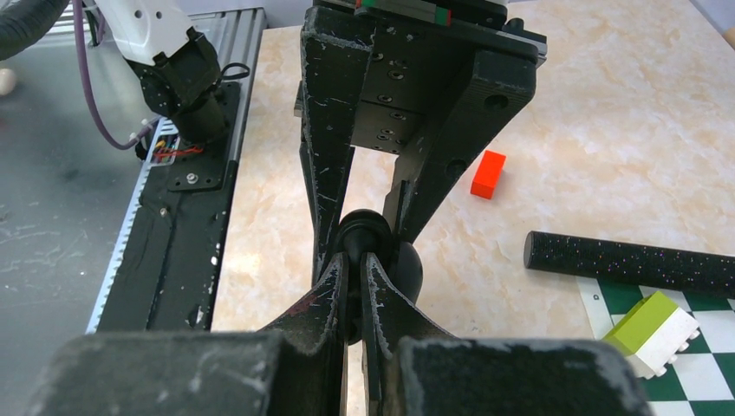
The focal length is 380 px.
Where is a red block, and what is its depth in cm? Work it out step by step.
Location: (493, 159)
Endpoints: (479, 195), (496, 153)
Size in the image = √((496 - 479)² + (195 - 153)²) = 45 px
Real size ≈ 5.4 cm
Depth = focal length × real size / size in the image = 380 × 5.4 / 45 = 45.6 cm
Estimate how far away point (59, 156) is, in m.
0.53
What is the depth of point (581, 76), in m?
0.53
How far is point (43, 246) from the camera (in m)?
0.45
